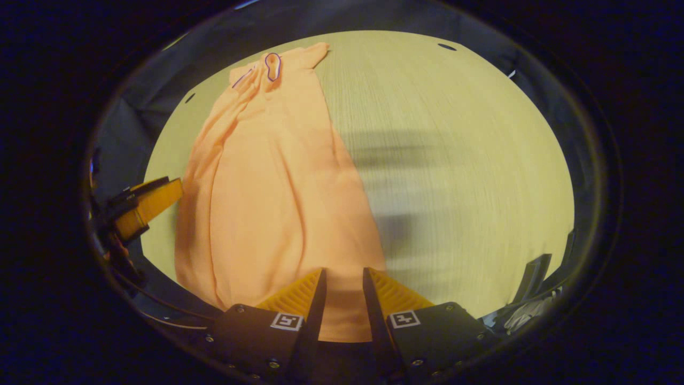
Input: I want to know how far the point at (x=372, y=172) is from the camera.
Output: 5.3 in.
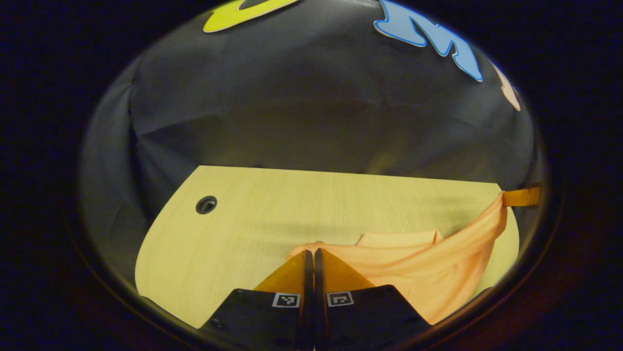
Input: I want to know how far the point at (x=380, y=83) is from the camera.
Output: 8.5 in.
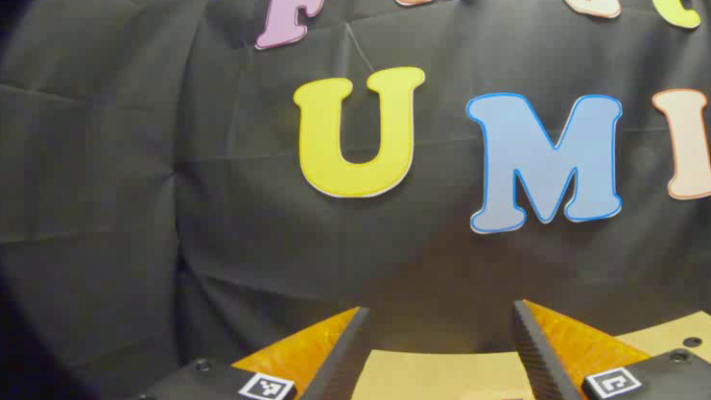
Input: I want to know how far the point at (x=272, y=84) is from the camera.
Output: 36.0 in.
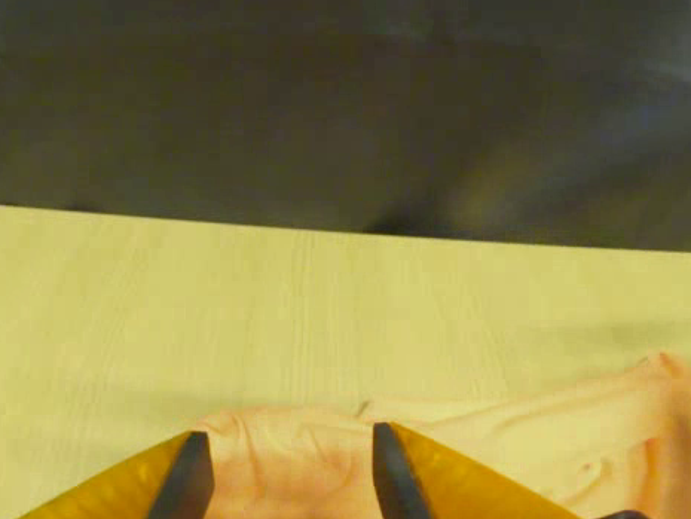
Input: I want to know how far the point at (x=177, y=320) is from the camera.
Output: 13.5 in.
